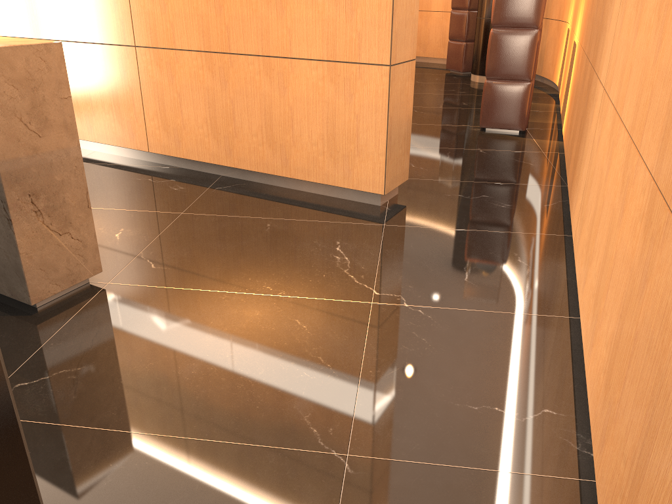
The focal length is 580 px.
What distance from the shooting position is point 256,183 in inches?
174

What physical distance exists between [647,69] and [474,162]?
3.23 metres

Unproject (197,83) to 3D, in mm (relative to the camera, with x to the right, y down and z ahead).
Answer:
(-1029, -1253, 4314)

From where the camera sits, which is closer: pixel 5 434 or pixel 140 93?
pixel 5 434

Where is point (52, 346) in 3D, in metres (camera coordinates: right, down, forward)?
(-1.18, 0.39, 2.42)

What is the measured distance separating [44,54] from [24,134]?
0.35m

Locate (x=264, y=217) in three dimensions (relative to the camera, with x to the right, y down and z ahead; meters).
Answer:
(-0.46, -0.22, 3.78)

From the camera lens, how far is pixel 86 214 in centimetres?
278

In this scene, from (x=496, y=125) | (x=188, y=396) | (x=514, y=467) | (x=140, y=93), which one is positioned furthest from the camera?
(x=496, y=125)

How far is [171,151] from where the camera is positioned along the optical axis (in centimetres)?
469

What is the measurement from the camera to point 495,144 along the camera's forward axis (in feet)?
18.3

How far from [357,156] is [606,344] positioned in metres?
2.38

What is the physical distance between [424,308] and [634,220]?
1.23 meters

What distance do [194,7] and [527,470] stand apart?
144 inches

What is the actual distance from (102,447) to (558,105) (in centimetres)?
702

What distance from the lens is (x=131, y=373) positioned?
2.26 meters

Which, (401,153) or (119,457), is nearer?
(119,457)

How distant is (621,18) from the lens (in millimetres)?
2545

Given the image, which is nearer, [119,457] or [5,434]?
[5,434]

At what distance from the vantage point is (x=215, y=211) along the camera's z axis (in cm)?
387

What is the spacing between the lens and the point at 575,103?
4539 mm

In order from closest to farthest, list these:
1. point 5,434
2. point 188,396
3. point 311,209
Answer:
point 5,434
point 188,396
point 311,209

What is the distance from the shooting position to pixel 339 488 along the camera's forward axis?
1754 millimetres
